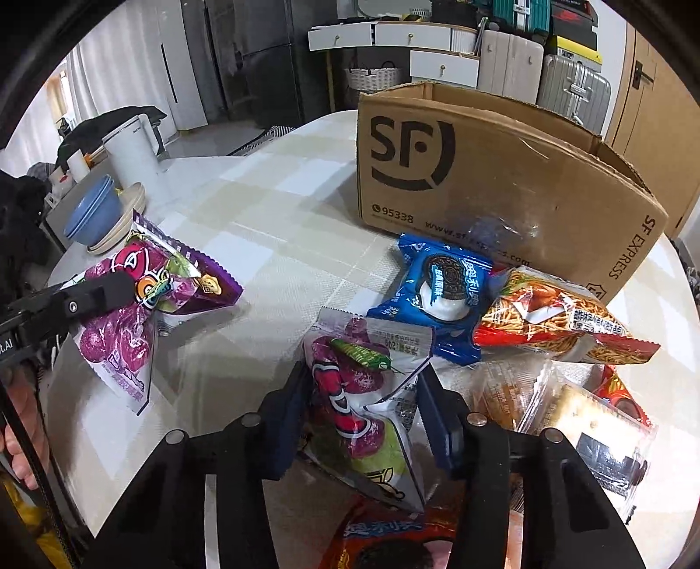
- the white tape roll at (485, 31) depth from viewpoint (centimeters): no white tape roll visible
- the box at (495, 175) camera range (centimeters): 11
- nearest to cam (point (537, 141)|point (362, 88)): point (537, 141)
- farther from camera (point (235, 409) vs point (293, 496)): point (235, 409)
